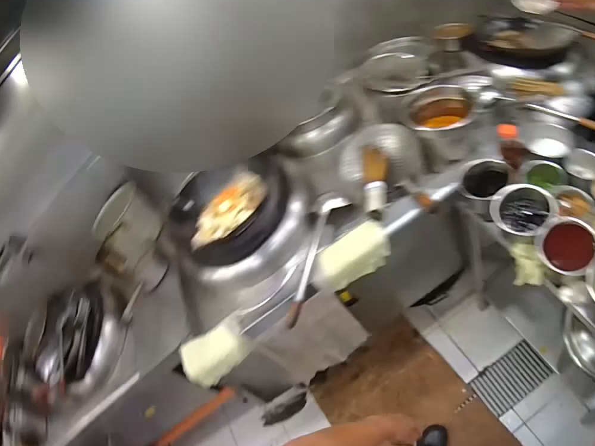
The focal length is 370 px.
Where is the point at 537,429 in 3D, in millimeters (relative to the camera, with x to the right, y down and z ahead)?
(930, 841, 1069)

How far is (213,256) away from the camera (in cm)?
121.3

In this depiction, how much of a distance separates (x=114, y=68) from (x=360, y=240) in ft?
5.29

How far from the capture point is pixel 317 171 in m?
1.36

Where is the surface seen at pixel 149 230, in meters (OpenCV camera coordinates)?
(-0.690, 0.019, 1.601)

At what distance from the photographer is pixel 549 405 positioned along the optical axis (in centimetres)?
107.1

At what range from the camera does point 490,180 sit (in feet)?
3.31

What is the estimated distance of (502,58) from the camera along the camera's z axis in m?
1.33

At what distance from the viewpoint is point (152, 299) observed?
1393 mm

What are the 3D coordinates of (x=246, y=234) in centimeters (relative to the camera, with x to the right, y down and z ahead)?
(-16.9, 3.4, 119.8)

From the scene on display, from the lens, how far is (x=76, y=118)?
1608 millimetres

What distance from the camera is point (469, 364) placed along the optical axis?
4.559 ft

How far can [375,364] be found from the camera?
163.4 cm

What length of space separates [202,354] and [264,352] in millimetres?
196

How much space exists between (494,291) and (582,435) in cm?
76.2
